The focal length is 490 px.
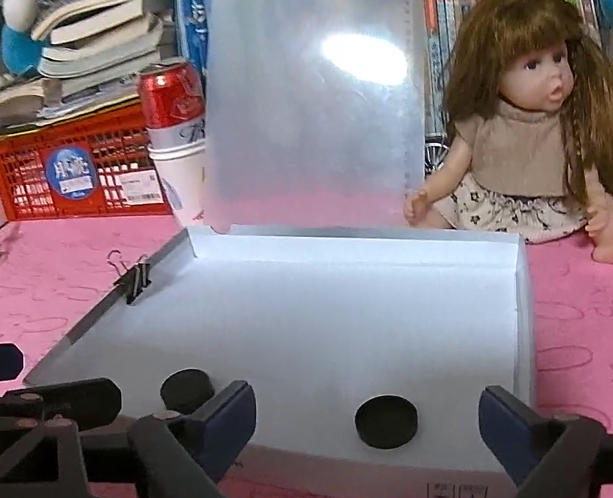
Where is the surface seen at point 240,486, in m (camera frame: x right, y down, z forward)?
(-0.037, 0.121, 0.234)

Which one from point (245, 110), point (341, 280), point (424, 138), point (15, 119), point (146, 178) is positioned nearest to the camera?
point (341, 280)

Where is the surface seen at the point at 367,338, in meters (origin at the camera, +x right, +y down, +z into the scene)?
(0.040, 0.059, 0.325)

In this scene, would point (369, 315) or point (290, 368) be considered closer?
point (290, 368)

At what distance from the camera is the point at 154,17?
50.9cm

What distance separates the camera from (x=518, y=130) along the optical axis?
39.3 centimetres

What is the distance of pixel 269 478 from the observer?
225 mm

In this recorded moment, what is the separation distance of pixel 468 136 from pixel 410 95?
0.071 meters

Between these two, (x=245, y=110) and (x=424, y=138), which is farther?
(x=245, y=110)

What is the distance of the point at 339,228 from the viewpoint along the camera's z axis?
41.6cm

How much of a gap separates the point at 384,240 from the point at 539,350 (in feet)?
0.512

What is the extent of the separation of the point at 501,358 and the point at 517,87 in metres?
0.221

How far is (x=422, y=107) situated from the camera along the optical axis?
0.451m

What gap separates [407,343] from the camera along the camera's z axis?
312 millimetres

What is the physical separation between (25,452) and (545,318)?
1.068ft

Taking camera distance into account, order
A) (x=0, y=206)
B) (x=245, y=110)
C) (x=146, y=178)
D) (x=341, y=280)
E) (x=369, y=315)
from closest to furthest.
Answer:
(x=369, y=315) < (x=341, y=280) < (x=245, y=110) < (x=146, y=178) < (x=0, y=206)

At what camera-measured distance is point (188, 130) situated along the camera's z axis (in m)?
0.492

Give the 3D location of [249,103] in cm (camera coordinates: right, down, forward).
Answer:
(-6.1, -15.0, 49.7)

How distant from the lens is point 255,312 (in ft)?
1.222

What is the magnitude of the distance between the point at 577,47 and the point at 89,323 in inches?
17.73

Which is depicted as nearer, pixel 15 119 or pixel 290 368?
pixel 290 368

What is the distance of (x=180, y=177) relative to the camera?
0.513 meters
